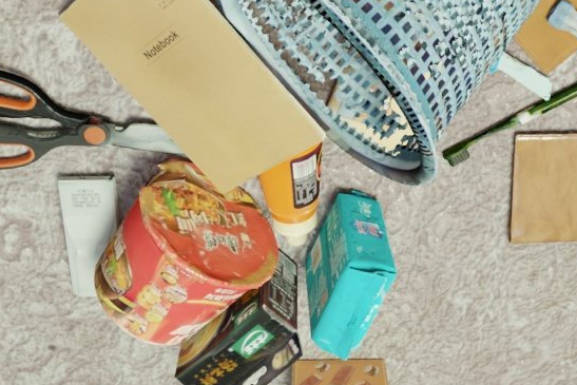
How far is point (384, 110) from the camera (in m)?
0.840
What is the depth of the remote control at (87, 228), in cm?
88.6
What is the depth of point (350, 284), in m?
0.832
